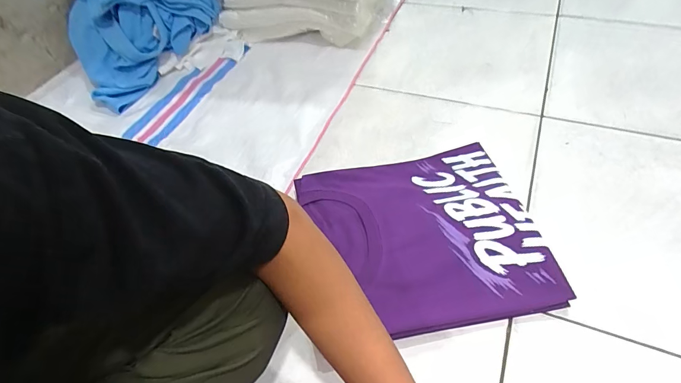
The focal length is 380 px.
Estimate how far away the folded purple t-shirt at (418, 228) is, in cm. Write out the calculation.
Opposite edges: (294, 181), (574, 297)
True size ~ 44.5 cm
Apparent size = sqrt((574 - 294)**2 + (297 - 181)**2) = 303 px
Depth = focal length * true size / apparent size = 380 * 44.5 / 303 = 55.8 cm
